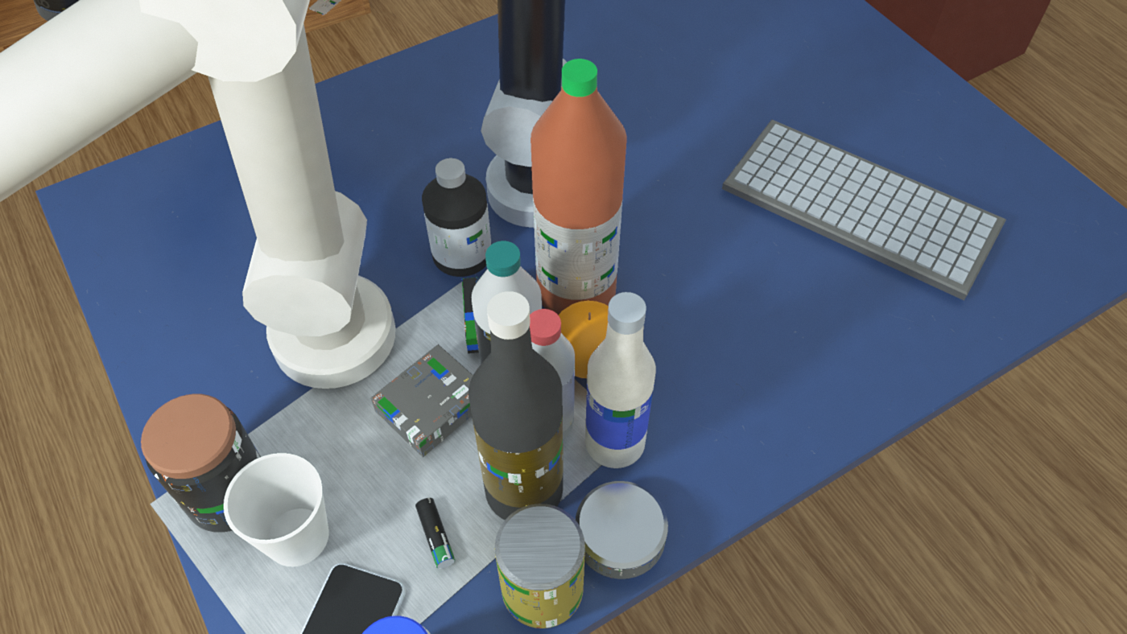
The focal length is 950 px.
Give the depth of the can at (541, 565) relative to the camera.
76 centimeters
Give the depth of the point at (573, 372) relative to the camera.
87 centimeters
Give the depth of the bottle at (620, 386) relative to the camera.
81 centimeters
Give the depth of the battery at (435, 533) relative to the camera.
87 centimeters
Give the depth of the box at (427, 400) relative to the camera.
94 centimeters
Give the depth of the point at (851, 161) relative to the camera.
114 centimeters
